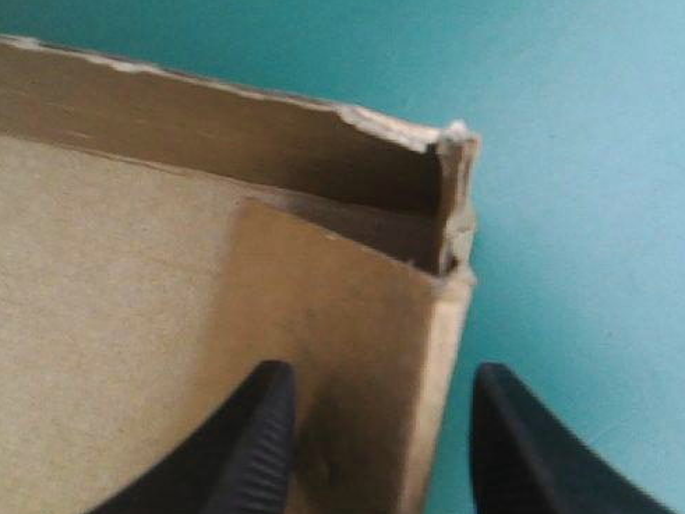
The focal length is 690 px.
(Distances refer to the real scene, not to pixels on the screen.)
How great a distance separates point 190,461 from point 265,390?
0.068 ft

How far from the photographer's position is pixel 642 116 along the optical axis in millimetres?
191

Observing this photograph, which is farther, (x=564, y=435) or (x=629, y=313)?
(x=629, y=313)

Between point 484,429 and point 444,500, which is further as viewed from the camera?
point 444,500

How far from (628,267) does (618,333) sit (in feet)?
0.062

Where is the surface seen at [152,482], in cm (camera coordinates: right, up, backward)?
(-2.2, -2.6, -8.2)

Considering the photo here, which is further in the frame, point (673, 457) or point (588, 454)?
point (673, 457)

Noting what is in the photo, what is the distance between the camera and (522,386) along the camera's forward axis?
0.109 m

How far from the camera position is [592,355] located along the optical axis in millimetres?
195

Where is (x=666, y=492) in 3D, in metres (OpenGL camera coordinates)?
(0.089, -0.065, -0.191)

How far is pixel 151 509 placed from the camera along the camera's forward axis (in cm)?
7.7

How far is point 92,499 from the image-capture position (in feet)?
0.657

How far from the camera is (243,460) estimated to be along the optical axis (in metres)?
0.089

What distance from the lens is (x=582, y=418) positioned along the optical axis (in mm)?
195

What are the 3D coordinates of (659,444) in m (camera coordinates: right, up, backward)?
(0.088, -0.052, -0.191)

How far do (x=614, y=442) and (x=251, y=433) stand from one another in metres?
0.136

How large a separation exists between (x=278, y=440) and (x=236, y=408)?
0.012 meters

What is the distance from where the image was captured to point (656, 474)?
0.192m

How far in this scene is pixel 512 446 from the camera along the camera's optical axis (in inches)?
3.66

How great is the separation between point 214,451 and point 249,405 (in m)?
0.013
